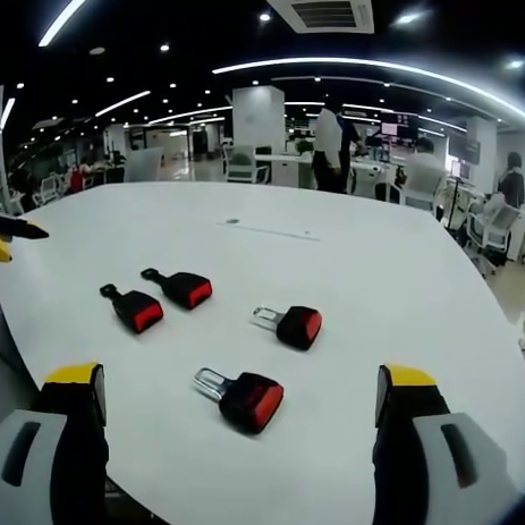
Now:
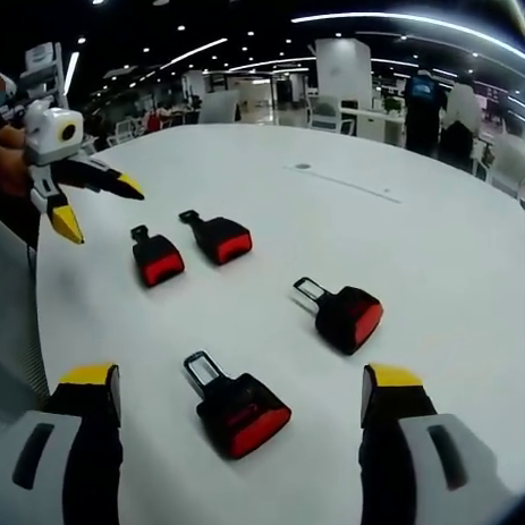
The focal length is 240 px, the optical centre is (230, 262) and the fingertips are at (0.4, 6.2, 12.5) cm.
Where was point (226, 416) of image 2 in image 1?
[244, 398]
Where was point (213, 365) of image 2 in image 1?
[217, 374]
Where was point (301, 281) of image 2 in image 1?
[257, 310]
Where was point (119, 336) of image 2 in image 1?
[126, 372]
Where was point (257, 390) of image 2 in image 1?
[259, 379]
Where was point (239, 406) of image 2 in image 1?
[251, 390]
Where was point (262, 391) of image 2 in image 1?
[262, 379]
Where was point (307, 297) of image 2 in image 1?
[265, 320]
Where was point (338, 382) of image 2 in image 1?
[306, 369]
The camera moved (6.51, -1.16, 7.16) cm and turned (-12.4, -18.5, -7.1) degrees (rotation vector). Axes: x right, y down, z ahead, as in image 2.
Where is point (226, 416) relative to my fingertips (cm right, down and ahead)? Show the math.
Same point in image 1: (244, 398)
Lens distortion: significant, but it mostly cancels in the depth
With the camera's turn undone = (244, 398) rotated by (12.4, 18.5, 7.1) degrees = (307, 347)
Disparity in x = 307 - 226 = 81 px
Pixels from centre = 307 - 230 = 77 px
Depth = (focal length × move right - pixels from centre × move ahead) / disparity = (240 × 6.51 - 77 × 7.16) / 81 = (1562.4 - 551.32) / 81 = 1011.08 / 81 = 12.5 cm
Right of the camera ≈ -0.3 cm
Down from the camera ≈ 9.4 cm
Offset = (right, down, depth) - fingertips = (-0.3, 9.4, 12.5) - (0.4, 6.2, 12.5) = (-0.7, 3.2, 0.0) cm
Between the fingers? no
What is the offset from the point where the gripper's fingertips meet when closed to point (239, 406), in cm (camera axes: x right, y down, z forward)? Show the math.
Same point in image 1: (251, 390)
Lens distortion: significant, but it mostly cancels in the depth
With the camera's turn undone = (251, 390) rotated by (12.4, 18.5, 7.1) degrees = (315, 342)
Disparity in x = 315 - 239 = 76 px
Pixels from centre = 315 - 230 = 85 px
Depth = (focal length × move right - pixels from centre × move ahead) / disparity = (240 × 6.51 - 85 × 7.16) / 76 = (1562.4 - 608.6) / 76 = 953.8 / 76 = 12.5 cm
Right of the camera ≈ 0.6 cm
Down from the camera ≈ 8.6 cm
Offset = (right, down, depth) - fingertips = (0.6, 8.6, 12.5) - (0.4, 6.2, 12.5) = (0.2, 2.4, 0.0) cm
Between the fingers? no
